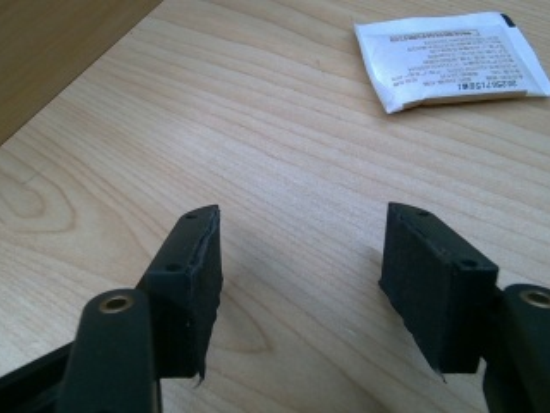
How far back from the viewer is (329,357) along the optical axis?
100 millimetres

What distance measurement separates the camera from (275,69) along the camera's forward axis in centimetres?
15.0

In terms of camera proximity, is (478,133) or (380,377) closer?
(380,377)

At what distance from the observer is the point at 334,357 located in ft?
0.328

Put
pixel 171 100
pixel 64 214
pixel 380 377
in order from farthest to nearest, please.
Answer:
pixel 171 100, pixel 64 214, pixel 380 377

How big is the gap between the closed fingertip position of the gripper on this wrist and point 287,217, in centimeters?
0.9

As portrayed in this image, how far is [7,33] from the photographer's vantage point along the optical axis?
12.5 centimetres

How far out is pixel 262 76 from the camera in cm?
14.9

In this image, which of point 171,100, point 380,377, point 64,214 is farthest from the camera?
point 171,100

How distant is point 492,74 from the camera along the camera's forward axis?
0.132 m

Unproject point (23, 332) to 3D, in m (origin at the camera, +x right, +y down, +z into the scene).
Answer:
(-0.074, 0.037, 0.109)

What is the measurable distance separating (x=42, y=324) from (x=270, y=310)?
6.8 centimetres

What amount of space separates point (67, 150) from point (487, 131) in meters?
0.152

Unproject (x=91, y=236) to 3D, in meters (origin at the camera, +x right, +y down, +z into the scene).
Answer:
(-0.060, 0.010, 0.121)

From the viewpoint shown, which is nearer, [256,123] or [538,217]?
[538,217]

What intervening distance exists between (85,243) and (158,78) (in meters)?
0.074

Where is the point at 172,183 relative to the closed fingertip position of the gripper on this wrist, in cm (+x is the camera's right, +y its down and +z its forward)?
(-4.3, -1.4, 1.6)

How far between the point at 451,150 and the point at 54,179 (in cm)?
14.0

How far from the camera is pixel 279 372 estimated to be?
9.9 centimetres

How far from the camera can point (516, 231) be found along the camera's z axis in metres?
0.112

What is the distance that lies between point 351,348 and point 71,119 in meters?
0.132

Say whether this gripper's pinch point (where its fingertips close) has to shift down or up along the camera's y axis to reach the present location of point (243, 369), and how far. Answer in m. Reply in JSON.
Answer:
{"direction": "down", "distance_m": 0.037}

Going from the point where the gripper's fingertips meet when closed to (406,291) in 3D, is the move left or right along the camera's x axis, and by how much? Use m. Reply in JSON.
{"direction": "right", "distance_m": 0.020}

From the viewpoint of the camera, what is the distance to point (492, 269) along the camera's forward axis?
2.45 inches

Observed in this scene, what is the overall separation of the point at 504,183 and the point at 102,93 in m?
0.152

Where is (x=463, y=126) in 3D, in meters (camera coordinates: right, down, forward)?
(0.066, -0.028, 0.131)

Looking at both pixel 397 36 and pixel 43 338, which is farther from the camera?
pixel 397 36
